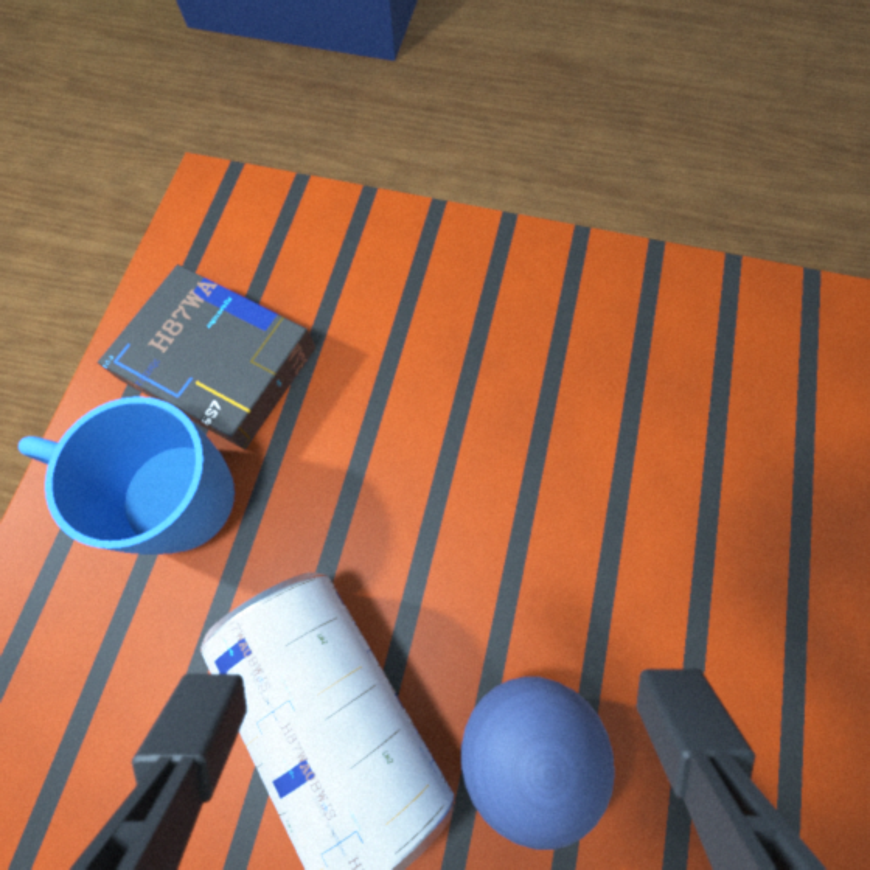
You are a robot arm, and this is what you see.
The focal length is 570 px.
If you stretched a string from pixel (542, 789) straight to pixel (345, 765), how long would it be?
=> approximately 8 centimeters
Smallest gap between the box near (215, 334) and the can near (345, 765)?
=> approximately 9 centimeters
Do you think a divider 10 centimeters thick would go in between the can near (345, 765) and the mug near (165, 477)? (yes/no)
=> no
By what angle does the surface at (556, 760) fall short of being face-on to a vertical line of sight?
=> approximately 10°
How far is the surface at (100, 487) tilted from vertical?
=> approximately 7°
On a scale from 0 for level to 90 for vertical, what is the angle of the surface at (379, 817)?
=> approximately 15°
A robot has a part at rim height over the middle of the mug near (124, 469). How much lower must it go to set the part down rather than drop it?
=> approximately 6 centimeters
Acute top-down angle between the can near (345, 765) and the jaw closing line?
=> approximately 57°
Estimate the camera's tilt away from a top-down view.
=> approximately 19°
